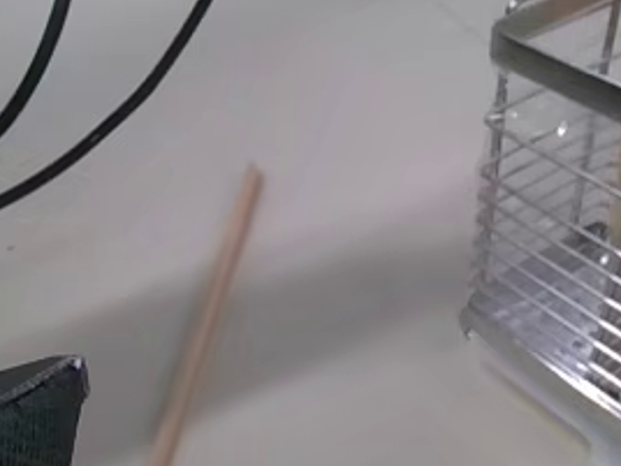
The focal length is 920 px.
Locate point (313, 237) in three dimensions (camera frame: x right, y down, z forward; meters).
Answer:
(0.001, 0.003, 0.430)

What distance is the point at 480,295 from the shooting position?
36.3 centimetres

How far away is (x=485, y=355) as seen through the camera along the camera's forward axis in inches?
14.29

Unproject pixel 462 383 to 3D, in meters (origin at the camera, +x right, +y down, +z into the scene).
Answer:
(0.058, 0.058, 0.352)

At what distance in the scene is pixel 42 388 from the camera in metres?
0.086

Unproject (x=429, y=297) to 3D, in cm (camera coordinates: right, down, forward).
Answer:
(5.1, 2.8, 39.3)

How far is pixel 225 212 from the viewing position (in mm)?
447

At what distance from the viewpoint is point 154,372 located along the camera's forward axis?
36.1 centimetres

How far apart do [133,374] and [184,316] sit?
0.038 meters

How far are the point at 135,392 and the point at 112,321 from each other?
0.045 meters

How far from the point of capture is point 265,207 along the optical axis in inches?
17.73

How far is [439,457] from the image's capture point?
0.323m

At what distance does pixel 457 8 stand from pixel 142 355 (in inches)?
14.16

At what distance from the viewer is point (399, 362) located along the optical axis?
363 millimetres

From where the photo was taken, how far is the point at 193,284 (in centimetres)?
40.5
